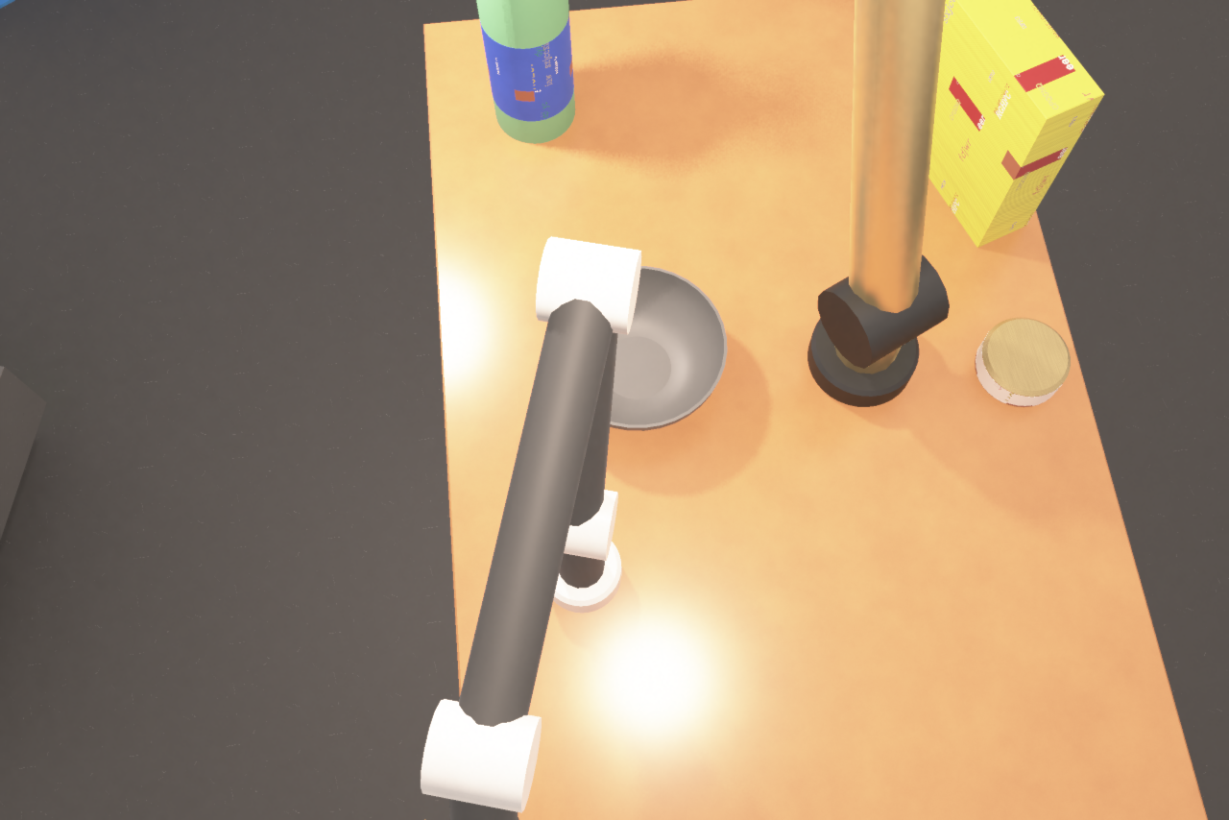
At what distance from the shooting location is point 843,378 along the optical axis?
113.4 cm

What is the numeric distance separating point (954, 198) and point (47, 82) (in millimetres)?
2041

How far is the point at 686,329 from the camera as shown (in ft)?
3.86

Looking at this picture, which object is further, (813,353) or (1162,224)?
(1162,224)

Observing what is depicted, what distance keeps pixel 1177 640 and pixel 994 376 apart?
1.14 m

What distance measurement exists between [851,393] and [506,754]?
1.904ft

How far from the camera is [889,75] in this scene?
32.51 inches

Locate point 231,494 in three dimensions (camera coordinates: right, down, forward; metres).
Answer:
(-0.688, 0.153, 2.123)

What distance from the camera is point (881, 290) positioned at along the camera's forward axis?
100.9cm

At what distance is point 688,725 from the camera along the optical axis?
41.15 inches

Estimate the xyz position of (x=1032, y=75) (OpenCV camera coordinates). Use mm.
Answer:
(369, -295, 1042)

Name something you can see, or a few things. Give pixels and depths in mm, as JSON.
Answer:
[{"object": "can", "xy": [1023, 362], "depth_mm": 1139}]

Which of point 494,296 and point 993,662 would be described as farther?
point 494,296

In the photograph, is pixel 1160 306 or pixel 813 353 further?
pixel 1160 306

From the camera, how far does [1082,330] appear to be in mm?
2233

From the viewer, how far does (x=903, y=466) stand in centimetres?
113.6

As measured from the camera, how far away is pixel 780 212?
1.25 m

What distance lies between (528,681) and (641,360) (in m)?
0.53
